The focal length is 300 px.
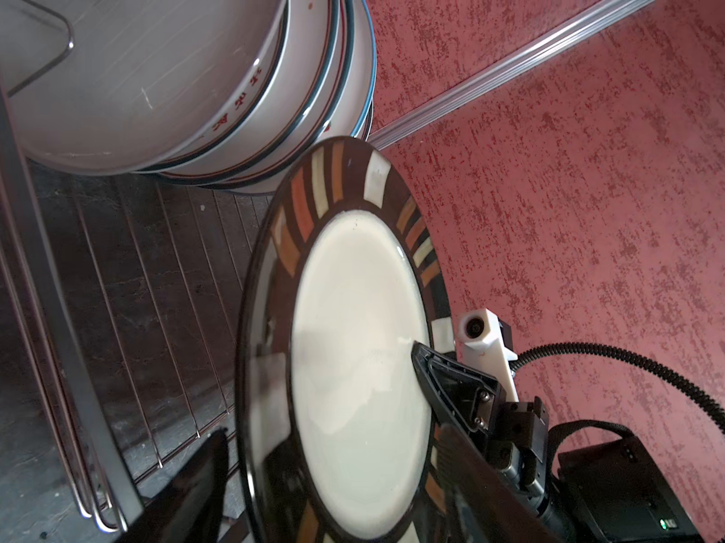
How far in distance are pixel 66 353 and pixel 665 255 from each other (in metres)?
0.795

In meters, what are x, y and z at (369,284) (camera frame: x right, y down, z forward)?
(0.003, 0.007, 0.182)

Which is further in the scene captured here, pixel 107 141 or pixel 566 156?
pixel 566 156

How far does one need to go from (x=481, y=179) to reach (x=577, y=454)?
568 millimetres

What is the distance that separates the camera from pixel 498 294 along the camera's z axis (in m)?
0.679

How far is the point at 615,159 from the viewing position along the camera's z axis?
0.627m

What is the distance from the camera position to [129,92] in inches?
5.88

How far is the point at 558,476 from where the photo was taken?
260 mm

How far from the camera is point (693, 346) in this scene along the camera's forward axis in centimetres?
56.2

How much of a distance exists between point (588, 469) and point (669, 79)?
70.2 centimetres

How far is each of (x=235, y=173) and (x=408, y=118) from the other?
66.5 centimetres

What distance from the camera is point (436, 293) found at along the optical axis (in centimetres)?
26.0

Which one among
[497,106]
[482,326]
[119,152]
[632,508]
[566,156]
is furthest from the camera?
[497,106]

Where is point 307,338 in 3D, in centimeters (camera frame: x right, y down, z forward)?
(-2.4, 2.7, 12.8)

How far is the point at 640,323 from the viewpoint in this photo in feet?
1.939

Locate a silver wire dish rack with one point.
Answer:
(165, 282)

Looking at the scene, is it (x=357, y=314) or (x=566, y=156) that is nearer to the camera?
(x=357, y=314)

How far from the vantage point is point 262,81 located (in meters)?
0.181
